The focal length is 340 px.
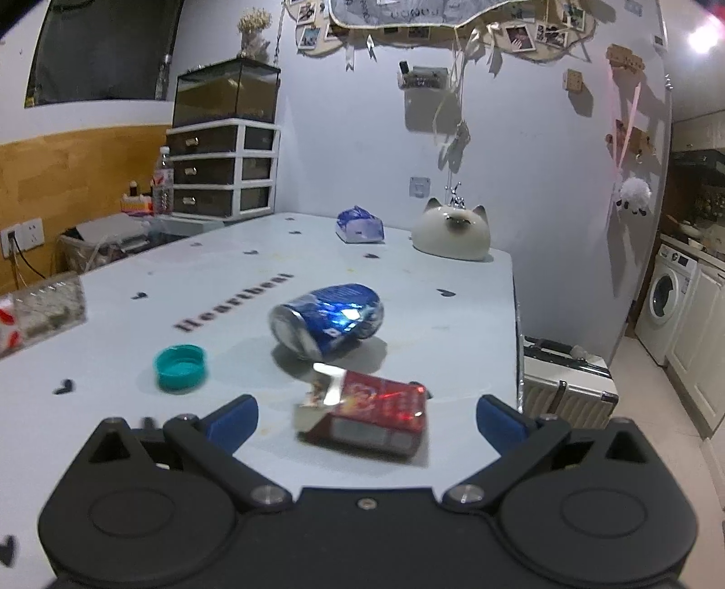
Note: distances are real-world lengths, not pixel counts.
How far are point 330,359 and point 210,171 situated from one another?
79.8 centimetres

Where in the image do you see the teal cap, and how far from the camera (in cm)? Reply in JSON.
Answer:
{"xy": [181, 367], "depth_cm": 27.0}

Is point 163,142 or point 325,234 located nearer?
point 325,234

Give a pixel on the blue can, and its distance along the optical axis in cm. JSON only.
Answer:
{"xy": [329, 320], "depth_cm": 28.8}

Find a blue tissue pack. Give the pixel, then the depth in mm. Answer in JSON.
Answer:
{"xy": [360, 227], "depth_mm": 719}

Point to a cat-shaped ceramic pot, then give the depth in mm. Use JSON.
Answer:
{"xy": [451, 234], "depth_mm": 674}

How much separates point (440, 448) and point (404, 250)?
548 mm

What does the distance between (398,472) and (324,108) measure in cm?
98.9

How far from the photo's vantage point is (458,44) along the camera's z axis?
65.8 centimetres

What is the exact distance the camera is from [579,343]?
833 mm

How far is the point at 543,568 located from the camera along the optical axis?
0.035 meters

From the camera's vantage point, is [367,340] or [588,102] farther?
[588,102]

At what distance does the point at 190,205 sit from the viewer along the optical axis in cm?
88.0

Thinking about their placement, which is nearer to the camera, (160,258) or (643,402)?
(160,258)

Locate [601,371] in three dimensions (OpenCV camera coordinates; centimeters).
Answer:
(60.5, 14.9, 72.2)

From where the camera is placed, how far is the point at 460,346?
36.5 cm

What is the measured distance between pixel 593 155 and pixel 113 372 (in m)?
1.013

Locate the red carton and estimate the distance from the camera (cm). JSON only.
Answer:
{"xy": [367, 415], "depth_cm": 21.6}

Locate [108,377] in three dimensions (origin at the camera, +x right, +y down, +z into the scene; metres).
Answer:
(-0.245, 0.058, 0.242)

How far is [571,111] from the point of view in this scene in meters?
0.626

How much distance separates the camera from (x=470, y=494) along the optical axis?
5.6 cm

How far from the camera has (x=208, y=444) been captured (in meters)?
0.073
